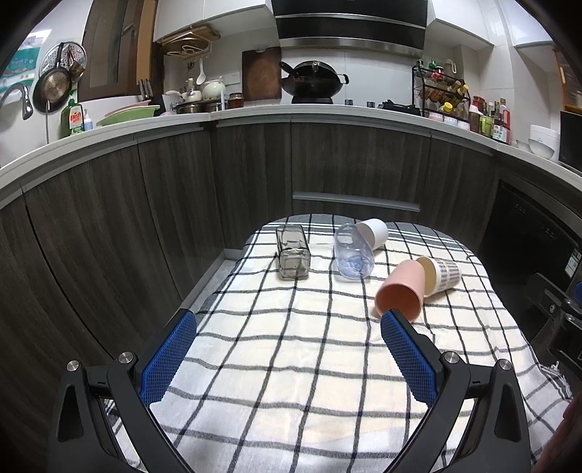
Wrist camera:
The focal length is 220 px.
At which pixel can you see a checked cloth, and how far away, in inches? Not visible? Then just say 'skip'.
column 291, row 364, 10.0 inches

dist point column 325, row 89 to point column 202, row 357?
about 45.3 inches

Is point column 410, row 347 nearer to the camera than point column 183, row 208, or the other way round?
point column 410, row 347

